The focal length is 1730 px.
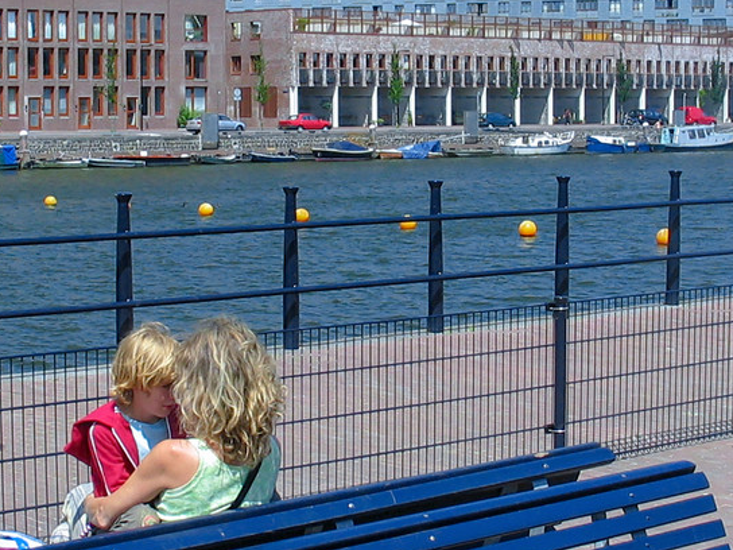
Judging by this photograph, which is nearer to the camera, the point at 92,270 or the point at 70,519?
the point at 70,519

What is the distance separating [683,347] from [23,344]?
10903 mm

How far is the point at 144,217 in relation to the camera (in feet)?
197

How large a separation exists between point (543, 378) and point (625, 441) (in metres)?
1.38

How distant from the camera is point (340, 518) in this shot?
16.9 feet

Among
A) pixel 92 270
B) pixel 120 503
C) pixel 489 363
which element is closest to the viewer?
pixel 120 503

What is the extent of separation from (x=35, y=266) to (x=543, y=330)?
29143mm

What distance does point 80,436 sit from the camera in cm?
555

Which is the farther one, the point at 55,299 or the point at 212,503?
the point at 55,299

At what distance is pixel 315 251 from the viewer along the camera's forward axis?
40674 millimetres

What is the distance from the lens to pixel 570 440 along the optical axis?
34.4 ft

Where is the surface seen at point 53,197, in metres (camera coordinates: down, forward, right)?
(-3.05, 68.19, -12.34)

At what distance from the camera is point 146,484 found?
206 inches

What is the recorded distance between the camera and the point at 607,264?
10065 millimetres

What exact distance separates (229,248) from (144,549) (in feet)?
123

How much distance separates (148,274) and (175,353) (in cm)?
2899

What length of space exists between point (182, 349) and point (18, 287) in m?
29.7

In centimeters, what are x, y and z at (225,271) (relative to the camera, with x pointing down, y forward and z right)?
(-7, 3466, -282)

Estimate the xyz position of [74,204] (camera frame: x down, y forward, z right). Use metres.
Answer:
(-2.81, 68.77, -11.59)

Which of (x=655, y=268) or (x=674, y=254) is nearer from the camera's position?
(x=674, y=254)

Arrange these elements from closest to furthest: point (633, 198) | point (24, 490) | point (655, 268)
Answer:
point (24, 490) → point (655, 268) → point (633, 198)

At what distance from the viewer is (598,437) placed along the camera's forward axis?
35.2 feet

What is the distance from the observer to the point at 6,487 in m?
9.06
